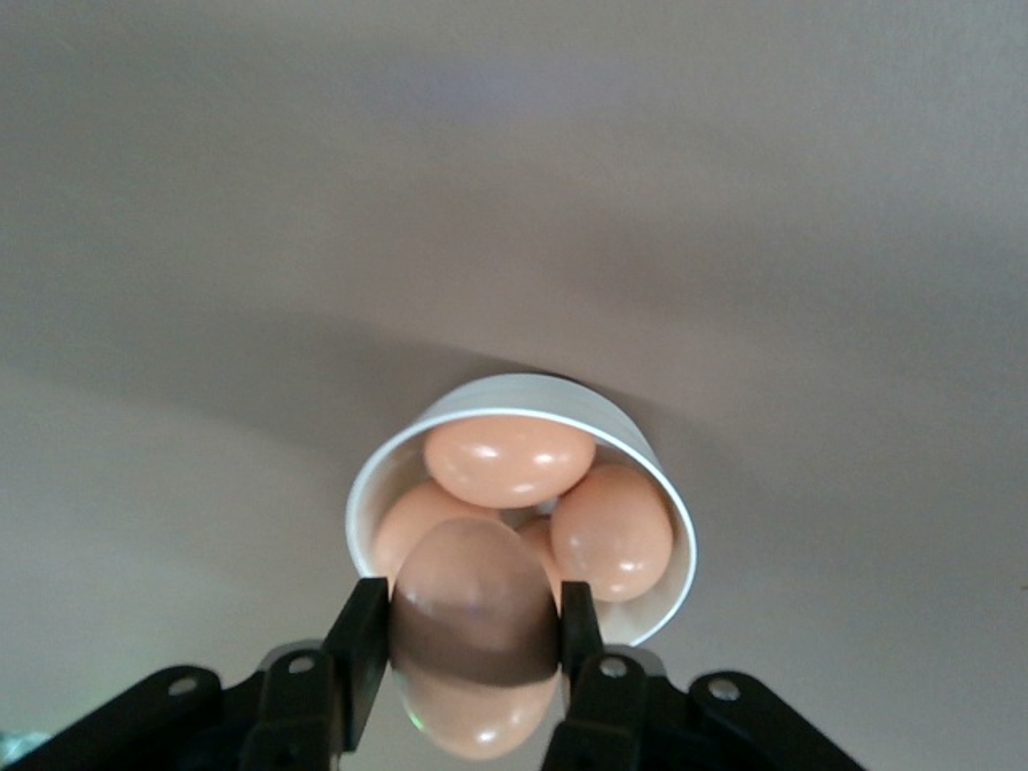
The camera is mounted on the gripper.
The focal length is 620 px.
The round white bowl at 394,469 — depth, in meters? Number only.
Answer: 0.222
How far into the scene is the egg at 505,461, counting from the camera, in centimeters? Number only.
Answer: 20.1
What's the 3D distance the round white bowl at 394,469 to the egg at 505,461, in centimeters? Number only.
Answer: 4.6
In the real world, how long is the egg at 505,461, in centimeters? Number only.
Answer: 5.5
